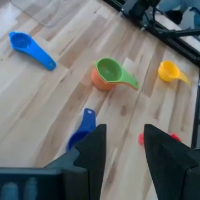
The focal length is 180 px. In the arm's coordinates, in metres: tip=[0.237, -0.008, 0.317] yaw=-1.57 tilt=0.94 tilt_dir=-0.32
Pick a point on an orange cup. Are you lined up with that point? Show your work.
Orange cup: pixel (100, 81)
Where the gripper would land if lowered straight down: (53, 183)
Offset right in the picture ≈ 0.081 m
Offset up in the picture ≈ 0.257 m
Picture right, in the arm's axes = (cos(yaw), sin(yaw)) = (cos(-1.57), sin(-1.57)) = (0.001, -1.000)
Picture up, in the arm's axes = (-sin(yaw), cos(yaw)) = (1.000, 0.001)
Move = offset right · picture right + offset up · picture up = 0.081 · (0.001, -1.000) + 0.257 · (1.000, 0.001) = (0.257, -0.081) m
New position = tip + move = (0.237, -0.008) + (0.257, -0.081) = (0.494, -0.089) m
Length of the move = √(0.257² + (-0.081)²) = 0.269 m
Lined up (within 0.02 m)? 0.269 ≥ 0.02, so no
